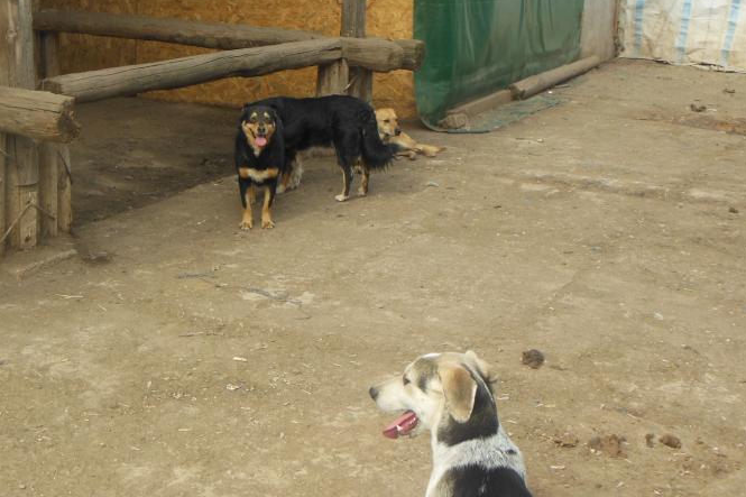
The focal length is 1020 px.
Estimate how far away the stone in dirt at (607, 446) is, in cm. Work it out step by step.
Endpoints: (587, 444), (626, 446)
Actual size ≈ 14.9 cm
Size in pixels = √((626 - 587)² + (446 - 444)²) = 39 px
Depth = focal length · actual size / size in pixels = 1020 · 14.9 / 39 = 389.7 cm
